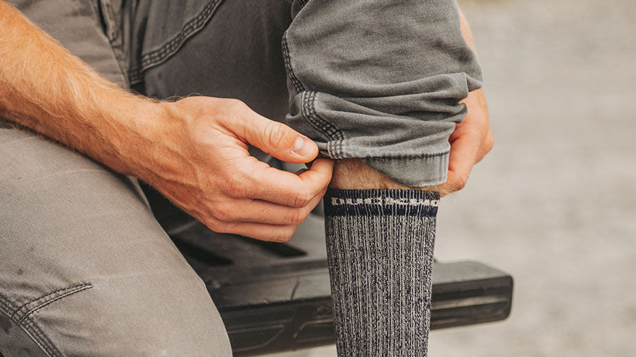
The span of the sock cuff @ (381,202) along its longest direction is 97 millimeters.
